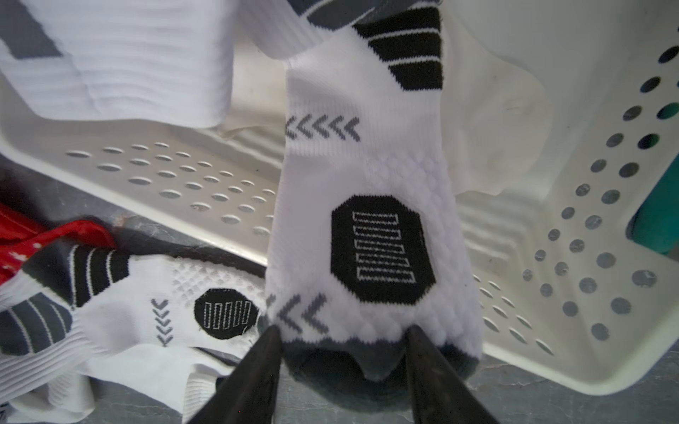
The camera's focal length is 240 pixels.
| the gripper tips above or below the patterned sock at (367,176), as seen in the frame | below |
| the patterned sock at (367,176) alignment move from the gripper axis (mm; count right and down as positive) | [12, -46] |
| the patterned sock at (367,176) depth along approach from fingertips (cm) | 5.2 |
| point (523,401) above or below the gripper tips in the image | below |
